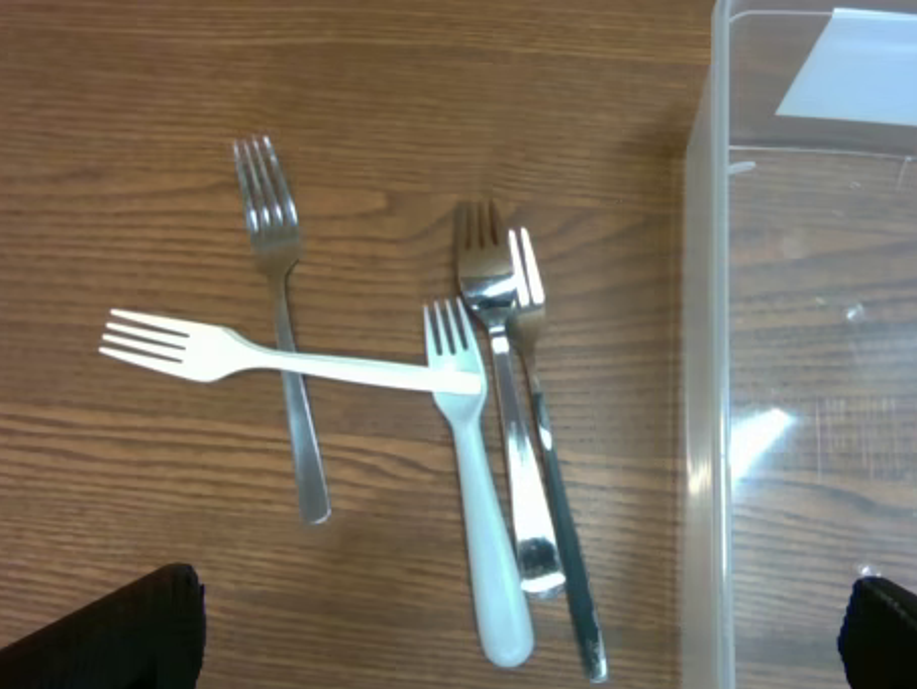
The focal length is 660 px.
If the column index for the white plastic fork at [198, 352] were accidentally copied from the metal fork at [487, 275], would it be too large or too small, with columns numbered left to right? -> Too large
If I stand where the camera is, which way do I move my hand to go from the white plastic fork at [198, 352] to the metal fork at [487, 275], left or right? -> Right
